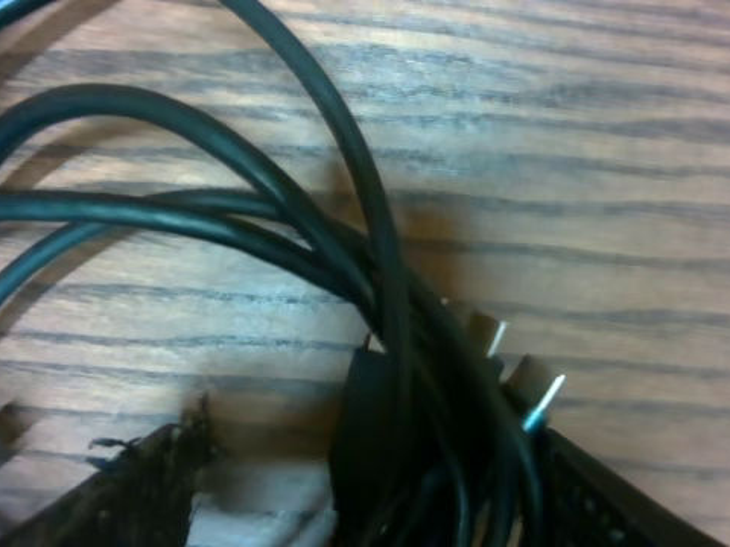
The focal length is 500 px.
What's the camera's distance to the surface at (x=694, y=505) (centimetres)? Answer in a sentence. That's 9.9 cm.
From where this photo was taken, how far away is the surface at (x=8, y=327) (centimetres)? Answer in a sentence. Its depth is about 9.9 cm.
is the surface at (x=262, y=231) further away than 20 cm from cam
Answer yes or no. no
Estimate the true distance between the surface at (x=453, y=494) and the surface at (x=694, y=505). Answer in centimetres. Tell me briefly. Approximately 5.2 cm.
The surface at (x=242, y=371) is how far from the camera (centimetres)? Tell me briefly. Estimated at 9.9 cm.
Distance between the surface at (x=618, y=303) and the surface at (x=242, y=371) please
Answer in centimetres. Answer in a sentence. I get 7.5 cm.
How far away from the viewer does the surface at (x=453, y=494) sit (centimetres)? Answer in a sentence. It's roughly 8.9 cm from the lens.
